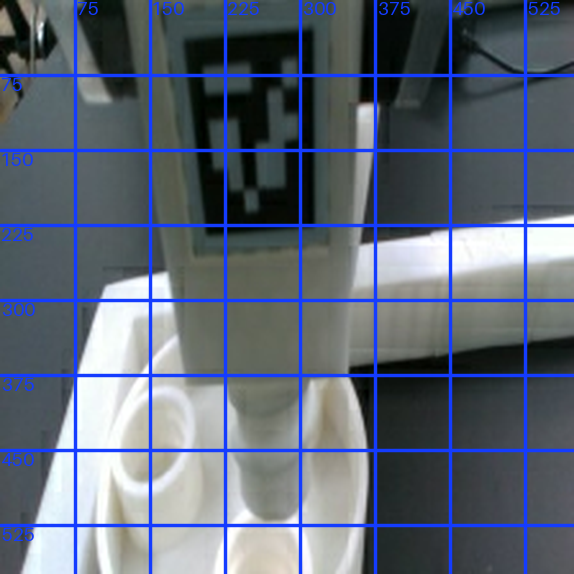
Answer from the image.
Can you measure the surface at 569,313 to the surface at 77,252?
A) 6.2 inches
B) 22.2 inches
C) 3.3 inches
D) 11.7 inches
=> D
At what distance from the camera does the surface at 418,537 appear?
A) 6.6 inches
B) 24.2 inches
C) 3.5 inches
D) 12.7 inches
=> A
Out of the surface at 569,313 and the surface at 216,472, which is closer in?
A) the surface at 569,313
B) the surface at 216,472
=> B
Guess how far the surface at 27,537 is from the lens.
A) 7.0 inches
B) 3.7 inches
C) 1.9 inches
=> A
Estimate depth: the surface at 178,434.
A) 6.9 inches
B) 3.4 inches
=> A
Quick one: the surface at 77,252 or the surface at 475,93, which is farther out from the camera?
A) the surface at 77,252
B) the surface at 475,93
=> B
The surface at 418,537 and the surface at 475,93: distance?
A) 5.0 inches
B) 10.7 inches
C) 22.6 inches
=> B
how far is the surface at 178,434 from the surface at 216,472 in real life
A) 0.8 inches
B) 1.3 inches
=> A
